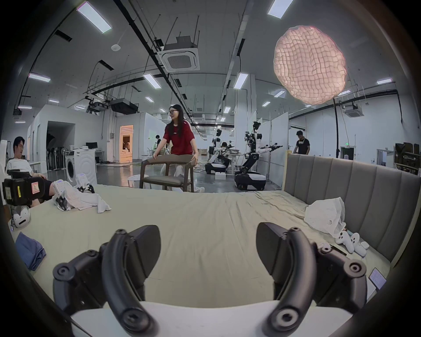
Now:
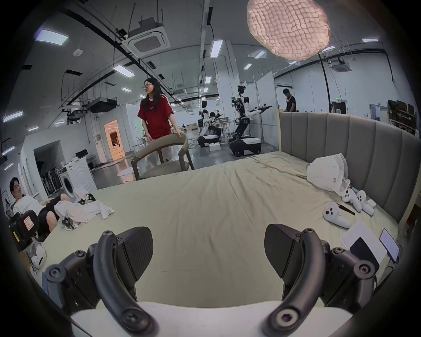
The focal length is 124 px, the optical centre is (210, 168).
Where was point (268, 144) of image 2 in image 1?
[272, 183]
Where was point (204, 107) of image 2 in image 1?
[218, 135]
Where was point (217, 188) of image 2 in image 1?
[216, 214]
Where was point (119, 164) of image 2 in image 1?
[123, 168]
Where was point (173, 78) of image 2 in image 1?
[194, 101]
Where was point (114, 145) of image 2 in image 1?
[124, 148]
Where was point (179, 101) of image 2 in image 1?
[196, 124]
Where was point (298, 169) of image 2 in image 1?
[297, 210]
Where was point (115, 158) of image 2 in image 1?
[122, 161]
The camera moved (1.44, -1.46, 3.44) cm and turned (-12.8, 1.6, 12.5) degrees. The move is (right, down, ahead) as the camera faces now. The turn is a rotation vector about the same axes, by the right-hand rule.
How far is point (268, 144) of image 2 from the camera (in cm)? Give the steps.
Match in image 1: (272, 183)
Lens distortion: too large to triangulate
Depth ≈ 307.0 cm
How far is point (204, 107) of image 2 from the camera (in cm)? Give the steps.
Match in image 1: (218, 135)
Lens distortion: too large to triangulate
Depth ≈ 375.9 cm
